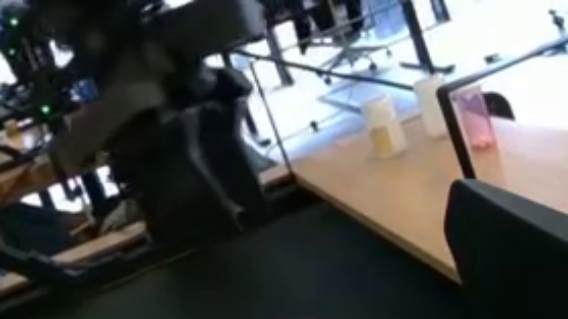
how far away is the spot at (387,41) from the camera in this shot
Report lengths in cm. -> roughly 376.9 centimeters
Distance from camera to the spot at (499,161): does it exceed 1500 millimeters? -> no
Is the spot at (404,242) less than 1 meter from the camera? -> yes
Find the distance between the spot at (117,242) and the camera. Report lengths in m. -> roughly 0.812 meters
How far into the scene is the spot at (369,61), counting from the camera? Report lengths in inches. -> roughly 148.4 inches
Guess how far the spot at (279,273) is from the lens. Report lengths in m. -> roughly 0.642 meters
